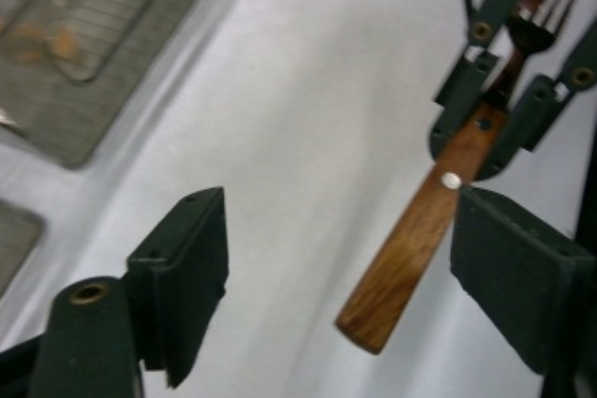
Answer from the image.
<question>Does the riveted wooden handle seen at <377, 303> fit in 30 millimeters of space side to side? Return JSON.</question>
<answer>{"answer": true}</answer>
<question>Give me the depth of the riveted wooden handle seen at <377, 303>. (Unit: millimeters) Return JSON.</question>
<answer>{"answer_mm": 101}</answer>
